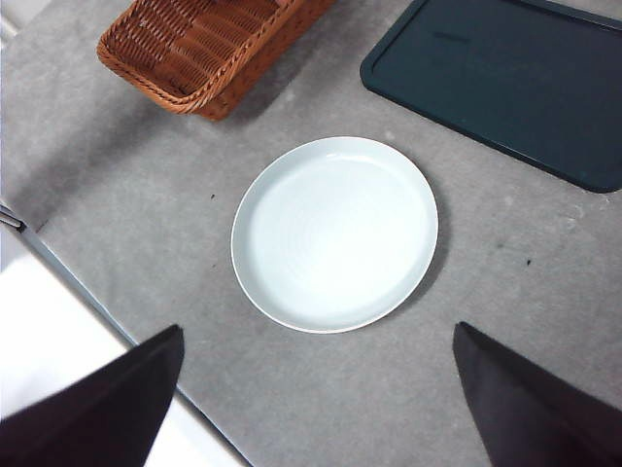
Operator: Suppose I mirror this picture across its vertical axis. Would the dark tray at (521, 75) then appear on the right or left?
Robot: left
Operator: To fix the centring error on the dark tray at (521, 75), should the camera be rotated right or left?
Robot: right
